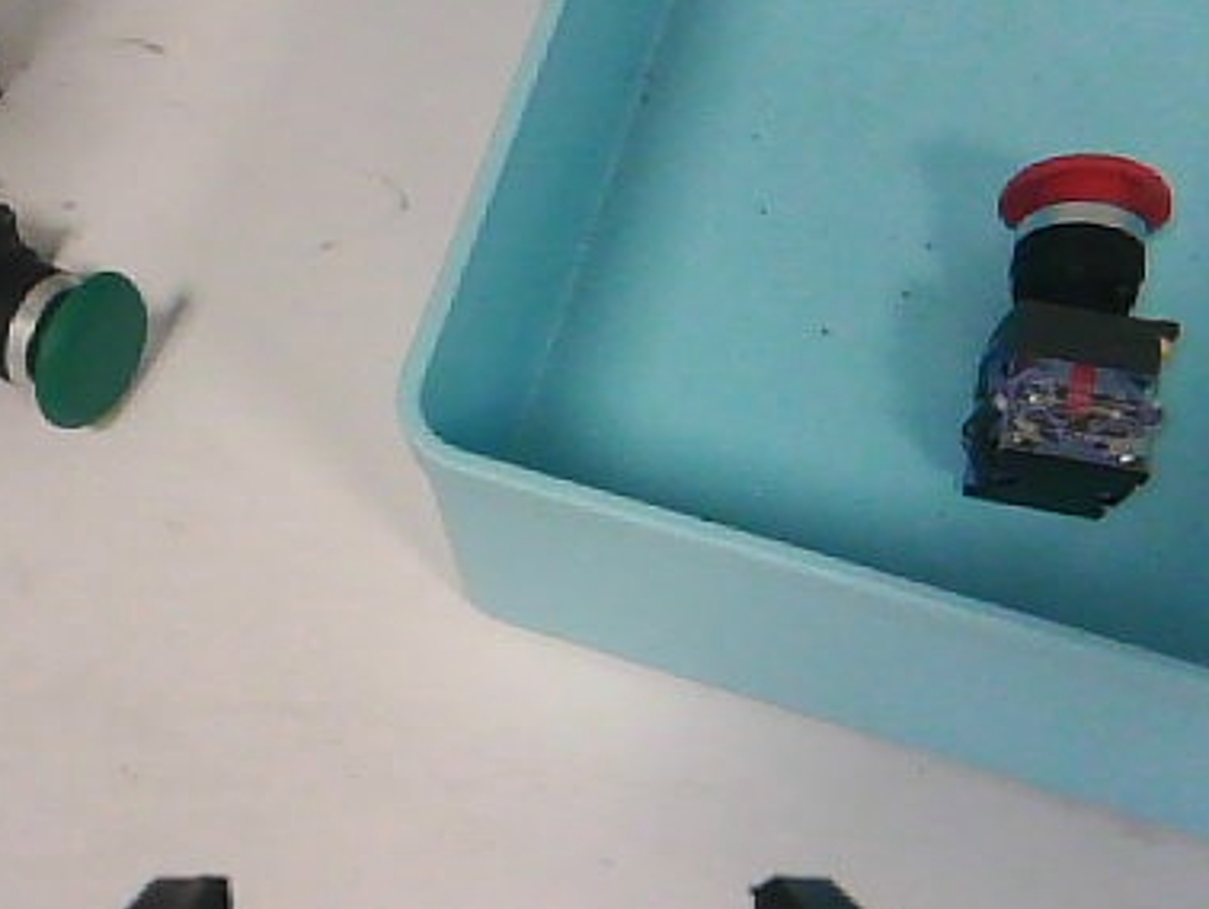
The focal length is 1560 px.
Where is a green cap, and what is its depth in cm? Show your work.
Pixel: (87, 347)
Edges: (61, 426), (112, 272)
Span in pixels = √((112 − 61)² + (426 − 272)²) = 162 px
Actual span ≈ 3.7 cm
Depth = focal length × actual span / span in pixels = 1560 × 3.7 / 162 = 35.6 cm
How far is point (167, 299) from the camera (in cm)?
39.0
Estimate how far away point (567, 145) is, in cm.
33.4
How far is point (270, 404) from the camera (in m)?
0.380
